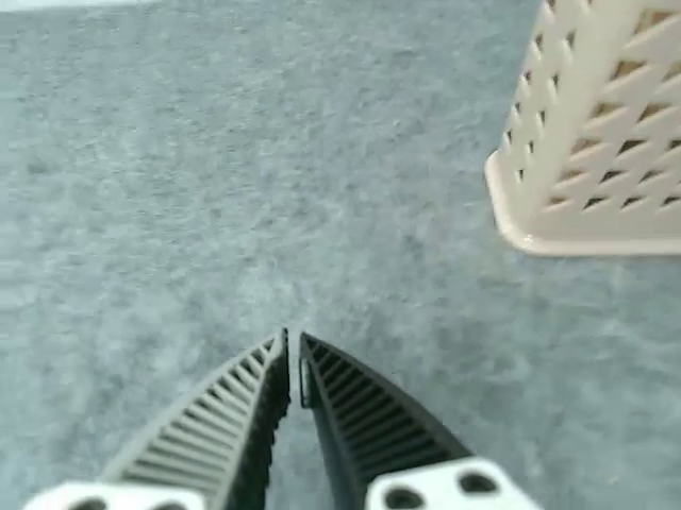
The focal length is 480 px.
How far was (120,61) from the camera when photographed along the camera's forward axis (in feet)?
1.034

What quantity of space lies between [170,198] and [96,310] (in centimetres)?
6.6

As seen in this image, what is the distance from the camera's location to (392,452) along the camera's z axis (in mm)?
87

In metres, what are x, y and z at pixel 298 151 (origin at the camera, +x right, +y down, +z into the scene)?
(-0.018, -0.055, 0.260)

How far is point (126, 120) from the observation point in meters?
0.282

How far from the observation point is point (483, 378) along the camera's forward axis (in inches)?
7.40

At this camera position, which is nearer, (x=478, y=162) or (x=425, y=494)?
(x=425, y=494)

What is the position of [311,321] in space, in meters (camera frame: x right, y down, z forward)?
(-0.009, 0.029, 0.205)

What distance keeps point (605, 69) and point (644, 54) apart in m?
0.011

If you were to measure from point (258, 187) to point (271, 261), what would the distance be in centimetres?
4.6

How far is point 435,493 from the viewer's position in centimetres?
7.1

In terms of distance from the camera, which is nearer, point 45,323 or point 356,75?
point 45,323

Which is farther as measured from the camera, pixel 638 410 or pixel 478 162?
pixel 478 162

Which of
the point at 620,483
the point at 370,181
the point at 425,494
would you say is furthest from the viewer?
the point at 370,181

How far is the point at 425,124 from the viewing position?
274 millimetres

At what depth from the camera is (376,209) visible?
0.777 feet

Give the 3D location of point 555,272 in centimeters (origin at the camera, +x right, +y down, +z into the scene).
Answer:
(9.9, 0.8, 21.4)

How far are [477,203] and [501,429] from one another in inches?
4.33

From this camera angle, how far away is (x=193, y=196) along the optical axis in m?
0.244

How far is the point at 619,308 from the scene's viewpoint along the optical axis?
201mm

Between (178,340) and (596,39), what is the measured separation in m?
0.189

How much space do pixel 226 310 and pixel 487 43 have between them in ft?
0.800

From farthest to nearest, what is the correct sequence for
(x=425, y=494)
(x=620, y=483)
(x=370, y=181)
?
(x=370, y=181), (x=620, y=483), (x=425, y=494)
